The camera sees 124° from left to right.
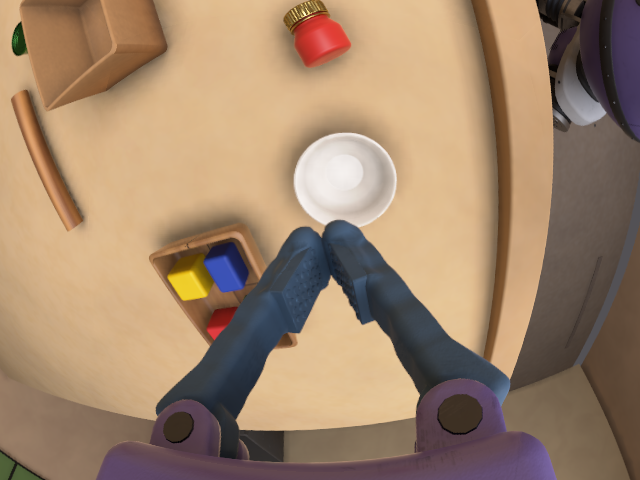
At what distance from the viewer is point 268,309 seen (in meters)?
0.10

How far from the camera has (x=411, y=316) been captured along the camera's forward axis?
0.08 m

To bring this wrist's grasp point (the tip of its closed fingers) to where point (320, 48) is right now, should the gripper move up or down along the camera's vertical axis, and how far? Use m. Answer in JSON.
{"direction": "up", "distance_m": 0.178}

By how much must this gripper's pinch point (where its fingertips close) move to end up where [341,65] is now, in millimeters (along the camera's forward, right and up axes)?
(146, 20, 194)

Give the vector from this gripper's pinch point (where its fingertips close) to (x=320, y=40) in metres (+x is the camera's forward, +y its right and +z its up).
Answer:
(0.090, -0.003, 0.185)

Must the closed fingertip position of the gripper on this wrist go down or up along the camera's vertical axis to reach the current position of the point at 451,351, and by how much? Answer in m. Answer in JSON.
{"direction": "down", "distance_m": 0.023}

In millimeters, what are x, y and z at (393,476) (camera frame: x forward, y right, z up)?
(32, 10, -34)

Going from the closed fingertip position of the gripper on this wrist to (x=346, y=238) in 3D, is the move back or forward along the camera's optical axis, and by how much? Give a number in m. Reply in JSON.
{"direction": "back", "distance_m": 0.020}

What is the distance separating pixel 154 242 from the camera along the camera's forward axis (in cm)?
41.7

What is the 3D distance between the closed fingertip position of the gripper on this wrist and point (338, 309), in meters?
0.35

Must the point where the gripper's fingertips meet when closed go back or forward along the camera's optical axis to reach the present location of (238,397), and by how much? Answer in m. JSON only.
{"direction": "back", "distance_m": 0.057}

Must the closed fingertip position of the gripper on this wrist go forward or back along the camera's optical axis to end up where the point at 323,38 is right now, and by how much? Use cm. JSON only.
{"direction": "forward", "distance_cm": 8.9}

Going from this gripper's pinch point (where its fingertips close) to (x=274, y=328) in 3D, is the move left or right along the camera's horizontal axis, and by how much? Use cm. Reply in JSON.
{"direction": "left", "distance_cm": 1.9}

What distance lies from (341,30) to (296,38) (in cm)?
4.4

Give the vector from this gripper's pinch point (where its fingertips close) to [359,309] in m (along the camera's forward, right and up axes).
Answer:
(-0.036, 0.011, -0.020)

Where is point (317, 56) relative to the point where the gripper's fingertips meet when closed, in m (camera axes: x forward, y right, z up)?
(0.100, -0.005, 0.173)

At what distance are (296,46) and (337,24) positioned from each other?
4.5cm

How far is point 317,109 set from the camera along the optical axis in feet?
1.02

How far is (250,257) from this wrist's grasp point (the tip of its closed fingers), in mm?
241

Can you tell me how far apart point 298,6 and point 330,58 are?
0.06 meters
